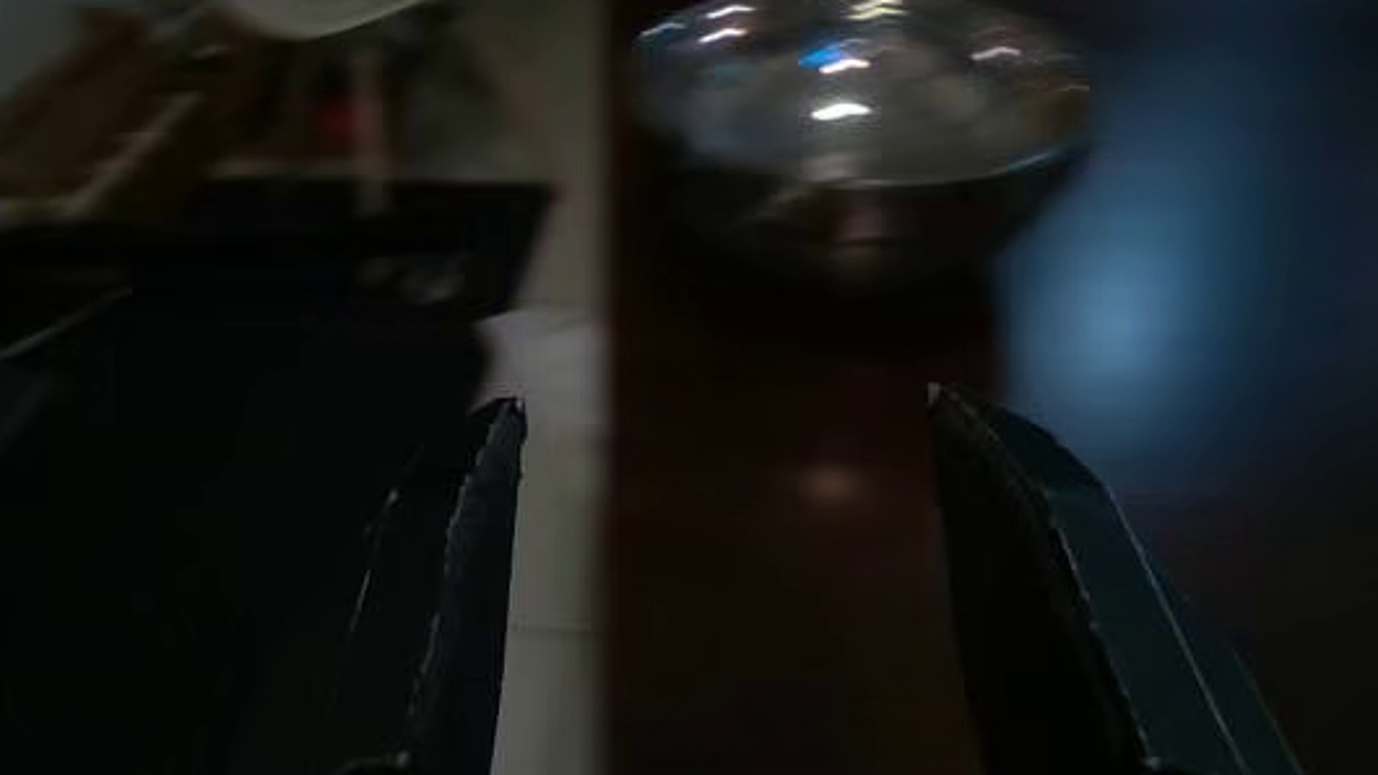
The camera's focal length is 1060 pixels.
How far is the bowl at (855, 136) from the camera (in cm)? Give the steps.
True size ~ 14.2 cm
Edges: (651, 136), (1085, 136)
Size in the image = 1085 - 651 = 434 px
Depth = focal length * true size / size in the image = 1060 * 14.2 / 434 = 34.7 cm
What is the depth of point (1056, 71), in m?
0.372
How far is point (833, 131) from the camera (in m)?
0.388
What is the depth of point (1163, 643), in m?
0.071
